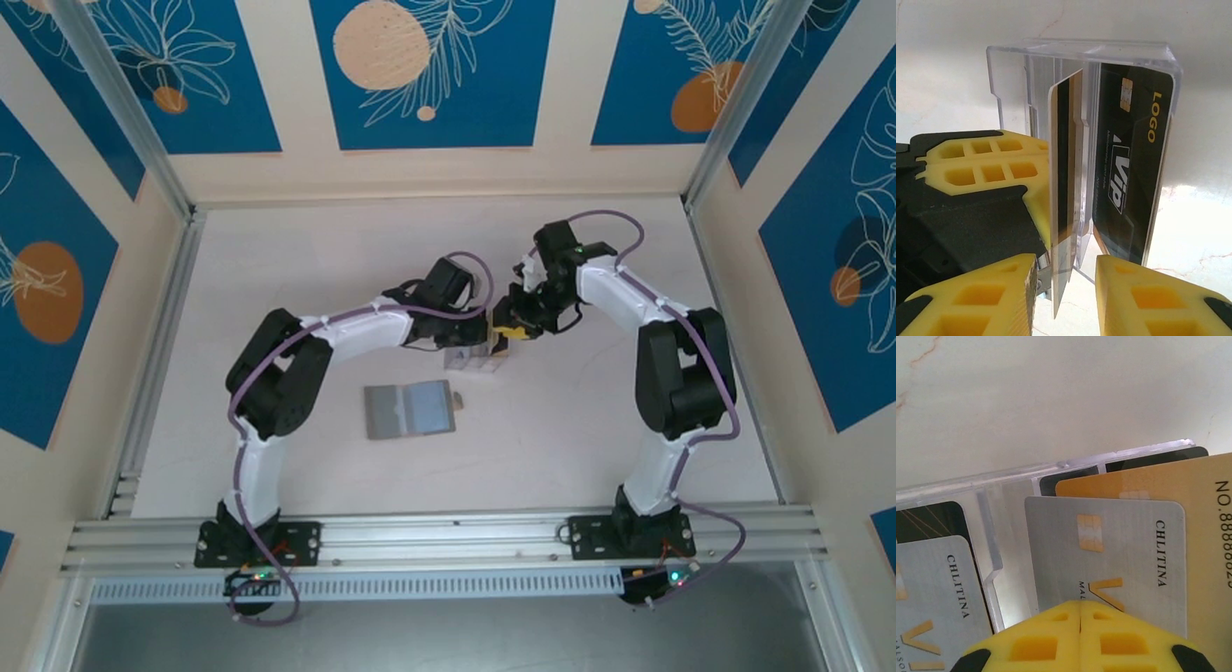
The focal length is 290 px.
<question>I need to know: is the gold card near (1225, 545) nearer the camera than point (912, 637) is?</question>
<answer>Yep.</answer>
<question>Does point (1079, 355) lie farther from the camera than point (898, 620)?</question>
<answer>Yep.</answer>
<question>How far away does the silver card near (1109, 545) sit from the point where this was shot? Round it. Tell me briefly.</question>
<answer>Roughly 3 inches.</answer>
